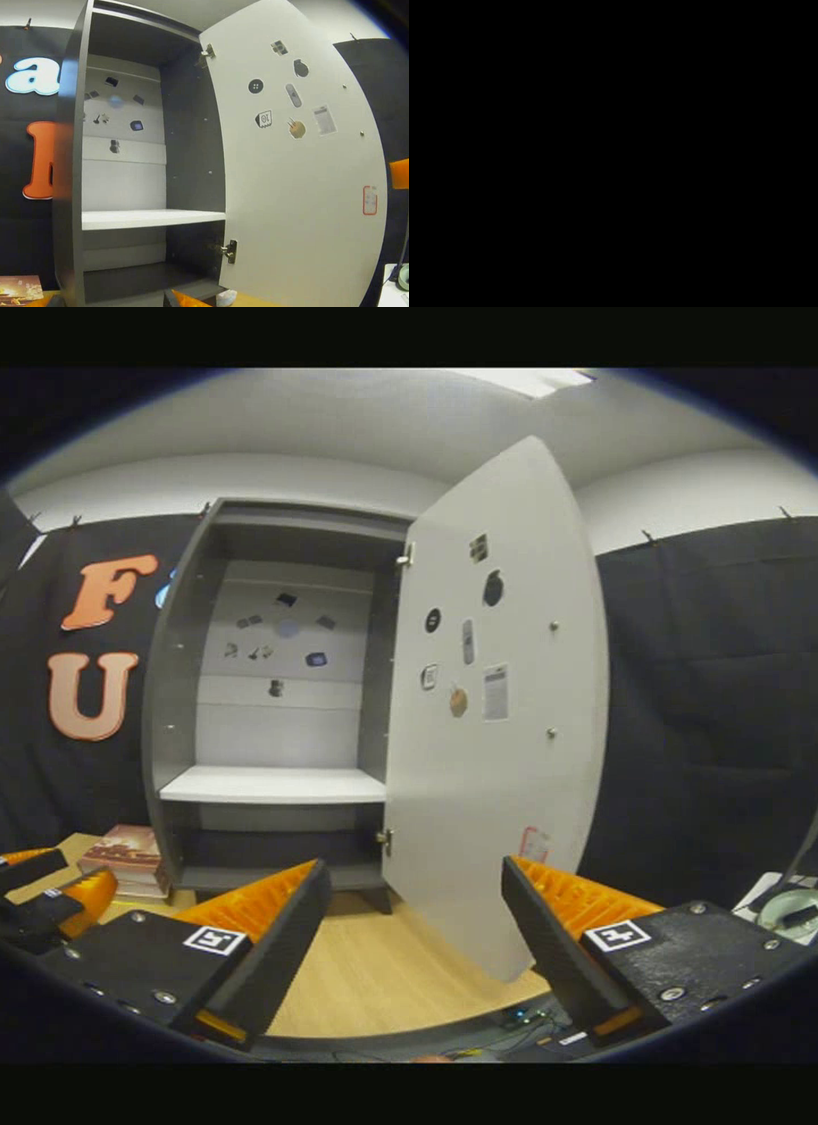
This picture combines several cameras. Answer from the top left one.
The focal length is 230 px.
Say the depth of the point at (x=115, y=294). Measure in centimeters. Digits only.
37.8
Tell me the distance between the camera and the point at (x=111, y=151). Measure in centimeters. Digits only.
63.8
Which one is closer up, the point at (x=88, y=107) or the point at (x=282, y=234)?
point at (x=282, y=234)
i need the depth for the point at (x=153, y=64)
Measure in centimeters. Digits only.
83.6
camera to the point at (x=123, y=208) distance pls
Measure in centimeters. Digits only.
62.3
Find the depth of the point at (x=34, y=230). Measure in centimeters. Digits only.
53.3
